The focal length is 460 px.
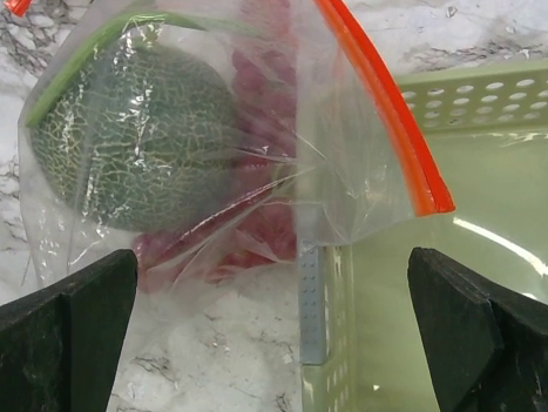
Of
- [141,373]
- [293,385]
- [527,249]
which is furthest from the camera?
[141,373]

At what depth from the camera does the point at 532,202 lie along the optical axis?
11.06 inches

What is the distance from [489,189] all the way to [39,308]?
26.9cm

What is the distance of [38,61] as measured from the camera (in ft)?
1.308

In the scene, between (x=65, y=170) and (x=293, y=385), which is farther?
(x=293, y=385)

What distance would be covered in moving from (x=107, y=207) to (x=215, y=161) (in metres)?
0.060

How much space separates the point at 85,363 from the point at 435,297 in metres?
0.090

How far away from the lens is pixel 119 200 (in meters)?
0.231

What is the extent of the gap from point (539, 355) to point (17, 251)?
15.42 inches

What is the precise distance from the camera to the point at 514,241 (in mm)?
281

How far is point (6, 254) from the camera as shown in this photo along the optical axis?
377mm

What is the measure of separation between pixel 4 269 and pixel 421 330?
354mm

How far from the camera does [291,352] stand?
1.013ft

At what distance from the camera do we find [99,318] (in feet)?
0.396

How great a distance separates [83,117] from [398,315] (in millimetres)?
215

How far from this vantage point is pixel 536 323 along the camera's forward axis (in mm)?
82

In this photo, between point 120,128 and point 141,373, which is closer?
point 120,128

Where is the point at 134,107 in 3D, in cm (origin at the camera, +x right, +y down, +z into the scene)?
(-6.5, -4.6, 21.7)

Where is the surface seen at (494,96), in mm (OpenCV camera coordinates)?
(121, -60, 247)

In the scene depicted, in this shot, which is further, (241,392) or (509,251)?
(241,392)

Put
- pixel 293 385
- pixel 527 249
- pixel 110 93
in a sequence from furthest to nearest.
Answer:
pixel 293 385, pixel 527 249, pixel 110 93

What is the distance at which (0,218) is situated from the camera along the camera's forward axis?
0.384 metres

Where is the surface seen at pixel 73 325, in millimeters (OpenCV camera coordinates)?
(-45, 27, 107)
